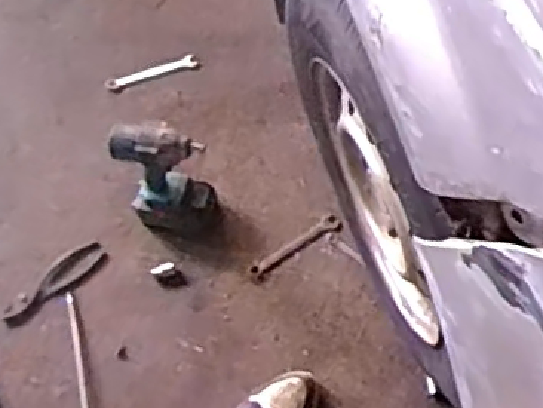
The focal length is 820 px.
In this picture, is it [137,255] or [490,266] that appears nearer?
[490,266]

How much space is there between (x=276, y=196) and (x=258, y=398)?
393mm

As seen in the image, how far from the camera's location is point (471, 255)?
1.769ft

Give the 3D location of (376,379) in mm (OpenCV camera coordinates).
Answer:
(171, 286, 1346)

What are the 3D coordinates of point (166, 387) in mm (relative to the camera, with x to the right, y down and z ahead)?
(-173, 308, 1426)

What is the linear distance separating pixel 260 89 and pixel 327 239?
0.407 meters

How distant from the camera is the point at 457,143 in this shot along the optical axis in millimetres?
525

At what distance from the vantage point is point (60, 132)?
1761 millimetres

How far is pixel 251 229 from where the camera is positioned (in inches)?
60.42

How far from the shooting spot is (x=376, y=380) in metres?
1.344

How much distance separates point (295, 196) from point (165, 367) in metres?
0.383

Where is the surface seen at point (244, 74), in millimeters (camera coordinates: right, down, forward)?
(-58, -277, 1777)

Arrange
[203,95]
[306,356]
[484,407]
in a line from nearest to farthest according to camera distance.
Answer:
1. [484,407]
2. [306,356]
3. [203,95]

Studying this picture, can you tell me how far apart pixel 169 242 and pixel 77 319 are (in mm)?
205

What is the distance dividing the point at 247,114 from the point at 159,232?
0.339 meters

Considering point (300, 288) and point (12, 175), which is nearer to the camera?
point (300, 288)

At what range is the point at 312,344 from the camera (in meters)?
1.402

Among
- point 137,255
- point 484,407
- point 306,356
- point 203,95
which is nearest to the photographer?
point 484,407

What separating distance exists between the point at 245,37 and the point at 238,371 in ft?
2.494

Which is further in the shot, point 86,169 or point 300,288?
point 86,169

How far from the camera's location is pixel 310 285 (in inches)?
57.81

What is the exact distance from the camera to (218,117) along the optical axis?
1.738m

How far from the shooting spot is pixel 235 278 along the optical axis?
151.4 cm
